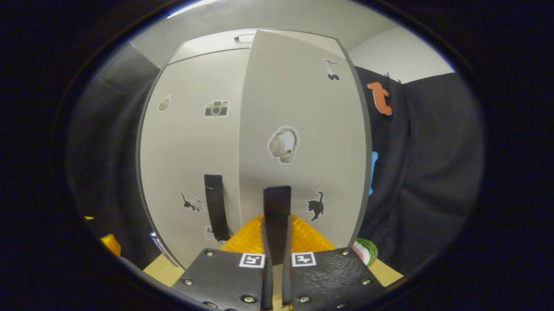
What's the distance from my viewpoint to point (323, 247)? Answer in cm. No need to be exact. ~8 centimetres
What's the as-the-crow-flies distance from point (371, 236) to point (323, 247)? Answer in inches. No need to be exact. ~50 inches
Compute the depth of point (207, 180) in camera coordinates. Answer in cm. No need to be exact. ~20 centimetres
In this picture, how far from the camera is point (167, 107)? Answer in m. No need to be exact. ~0.21 metres
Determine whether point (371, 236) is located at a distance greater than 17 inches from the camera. Yes
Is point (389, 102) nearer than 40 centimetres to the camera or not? No
